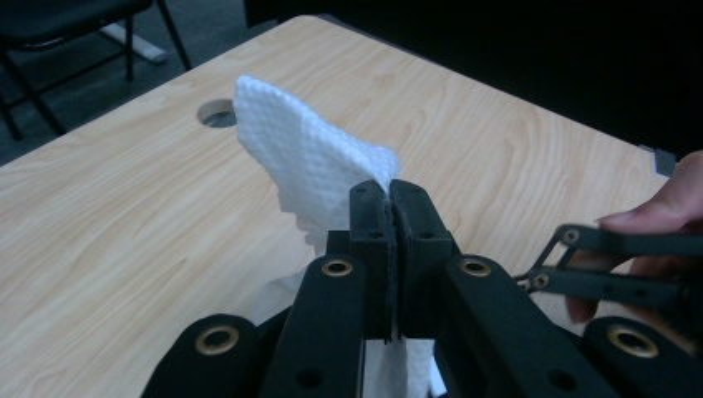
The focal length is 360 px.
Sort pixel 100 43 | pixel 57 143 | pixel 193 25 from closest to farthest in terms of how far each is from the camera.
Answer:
pixel 57 143
pixel 100 43
pixel 193 25

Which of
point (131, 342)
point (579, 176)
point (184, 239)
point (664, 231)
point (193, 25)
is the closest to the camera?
point (664, 231)

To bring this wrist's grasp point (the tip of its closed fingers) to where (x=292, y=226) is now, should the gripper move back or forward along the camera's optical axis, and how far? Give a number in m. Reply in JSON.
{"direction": "forward", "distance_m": 0.180}

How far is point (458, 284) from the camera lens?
66 mm

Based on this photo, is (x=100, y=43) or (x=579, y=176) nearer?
(x=579, y=176)

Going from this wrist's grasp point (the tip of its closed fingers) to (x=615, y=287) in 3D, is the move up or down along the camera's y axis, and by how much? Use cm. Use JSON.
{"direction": "down", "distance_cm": 2.7}

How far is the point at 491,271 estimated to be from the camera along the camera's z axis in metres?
0.071

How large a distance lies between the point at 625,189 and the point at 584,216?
72 millimetres

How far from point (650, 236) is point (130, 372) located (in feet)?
0.899

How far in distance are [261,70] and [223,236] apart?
9.37 inches

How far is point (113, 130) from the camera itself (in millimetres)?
345

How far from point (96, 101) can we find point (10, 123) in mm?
235

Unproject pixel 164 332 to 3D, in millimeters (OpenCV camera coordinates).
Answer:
(-121, 86, 231)

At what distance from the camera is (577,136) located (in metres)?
0.409

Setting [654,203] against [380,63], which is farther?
[380,63]

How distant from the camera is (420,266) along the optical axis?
0.253ft

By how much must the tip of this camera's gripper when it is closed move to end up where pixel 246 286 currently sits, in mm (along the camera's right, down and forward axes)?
(-85, 54, 144)

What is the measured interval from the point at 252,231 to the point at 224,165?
8.1 centimetres

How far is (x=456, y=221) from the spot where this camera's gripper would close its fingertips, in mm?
216

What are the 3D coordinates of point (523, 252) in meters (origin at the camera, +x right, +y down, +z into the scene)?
(0.143, 0.044, 0.298)

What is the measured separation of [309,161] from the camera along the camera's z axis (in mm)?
115

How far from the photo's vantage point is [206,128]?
0.358m

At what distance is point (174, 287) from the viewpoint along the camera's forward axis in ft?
0.824

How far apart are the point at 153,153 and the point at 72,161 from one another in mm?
67

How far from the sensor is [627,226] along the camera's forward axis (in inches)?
5.45

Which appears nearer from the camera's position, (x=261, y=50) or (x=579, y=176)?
(x=579, y=176)

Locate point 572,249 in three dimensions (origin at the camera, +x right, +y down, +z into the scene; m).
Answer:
(0.092, 0.021, 0.149)
